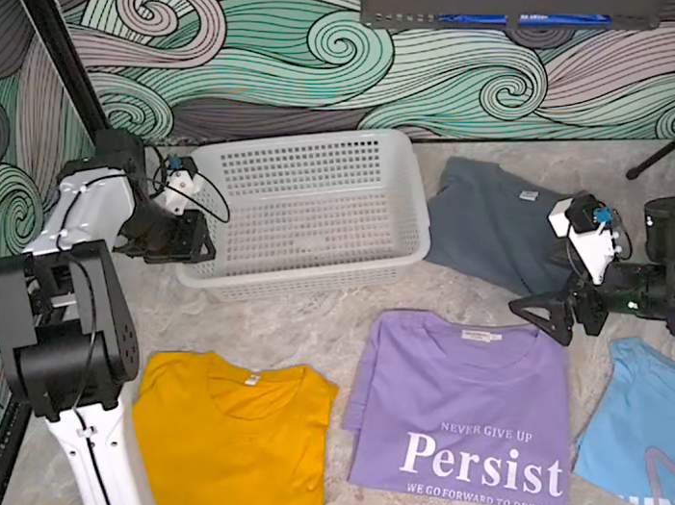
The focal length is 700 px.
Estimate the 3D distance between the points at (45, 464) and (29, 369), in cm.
38.9
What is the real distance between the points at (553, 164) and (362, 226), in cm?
35.5
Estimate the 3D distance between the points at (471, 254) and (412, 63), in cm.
33.7
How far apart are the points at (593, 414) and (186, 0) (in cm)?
83.8
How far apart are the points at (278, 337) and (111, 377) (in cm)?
41.4
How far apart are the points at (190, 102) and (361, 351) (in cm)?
53.3
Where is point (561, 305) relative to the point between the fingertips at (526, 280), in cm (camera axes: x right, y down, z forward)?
2.1, 1.5, -10.3
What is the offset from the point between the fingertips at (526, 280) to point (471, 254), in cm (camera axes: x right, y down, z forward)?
-5.0, -1.5, 20.3
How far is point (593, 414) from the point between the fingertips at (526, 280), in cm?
21.5
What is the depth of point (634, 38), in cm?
113.1
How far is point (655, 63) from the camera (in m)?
1.163
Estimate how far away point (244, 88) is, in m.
1.217
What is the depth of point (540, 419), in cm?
90.3
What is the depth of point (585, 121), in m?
1.251
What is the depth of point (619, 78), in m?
1.186
